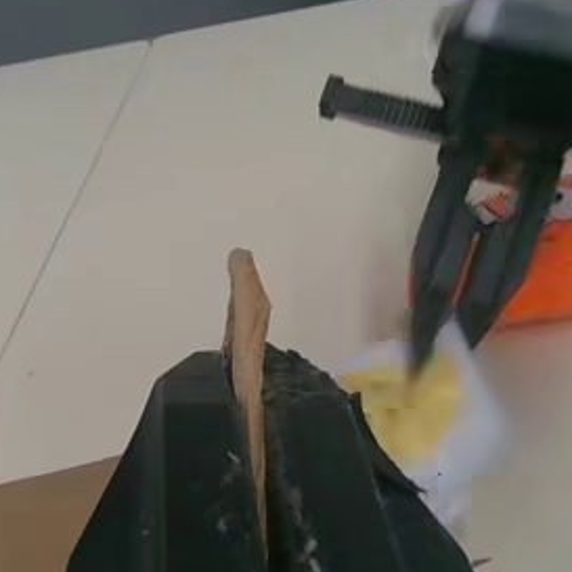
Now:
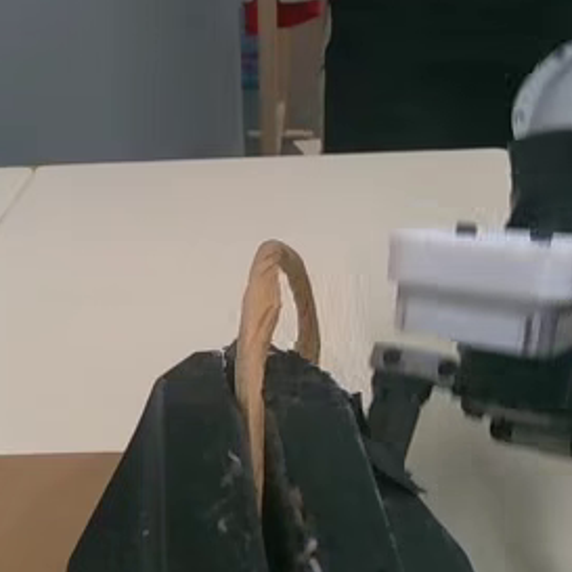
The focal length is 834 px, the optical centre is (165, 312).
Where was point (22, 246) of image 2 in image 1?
[147, 120]
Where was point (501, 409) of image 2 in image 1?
moved
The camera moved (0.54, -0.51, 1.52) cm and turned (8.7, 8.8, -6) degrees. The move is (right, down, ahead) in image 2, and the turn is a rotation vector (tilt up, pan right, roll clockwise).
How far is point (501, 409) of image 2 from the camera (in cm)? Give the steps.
Same point in image 1: it moved, so can't triangulate
Depth: about 23.5 cm
